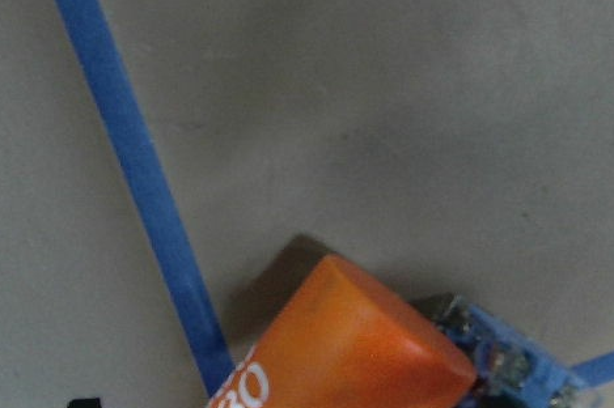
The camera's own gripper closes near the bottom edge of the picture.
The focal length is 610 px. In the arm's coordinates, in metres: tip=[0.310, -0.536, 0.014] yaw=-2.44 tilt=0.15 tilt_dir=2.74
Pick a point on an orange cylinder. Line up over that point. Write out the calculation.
Orange cylinder: at (351, 377)
Where the gripper would land: (292, 406)
Error right in the image: about 0.008 m
Error up in the image: about 0.025 m
Image right, in the arm's axes = (cos(yaw), sin(yaw)) = (cos(-2.44), sin(-2.44)) = (-0.764, -0.645)
Image up, in the arm's axes = (-sin(yaw), cos(yaw)) = (0.645, -0.764)
Move = error right * image right + error up * image up = 0.008 * (-0.764, -0.645) + 0.025 * (0.645, -0.764) = (0.010, -0.024) m
Target = tip + move = (0.310, -0.536) + (0.010, -0.024) = (0.320, -0.560) m
Distance to move = sqrt(0.010^2 + (-0.024)^2) = 0.026 m
Lined up to begin with (within 0.02 m)? 0.026 >= 0.02, so no
